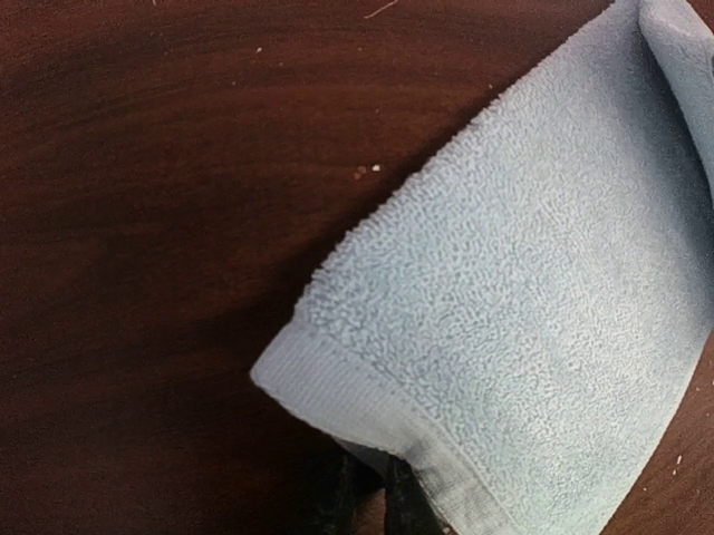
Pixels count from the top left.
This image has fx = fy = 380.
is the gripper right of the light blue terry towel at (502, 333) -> no
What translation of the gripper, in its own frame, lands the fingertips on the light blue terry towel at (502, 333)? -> 39mm right, 29mm up, 26mm forward
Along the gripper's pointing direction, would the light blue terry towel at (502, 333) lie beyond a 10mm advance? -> yes
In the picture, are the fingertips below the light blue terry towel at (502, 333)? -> yes
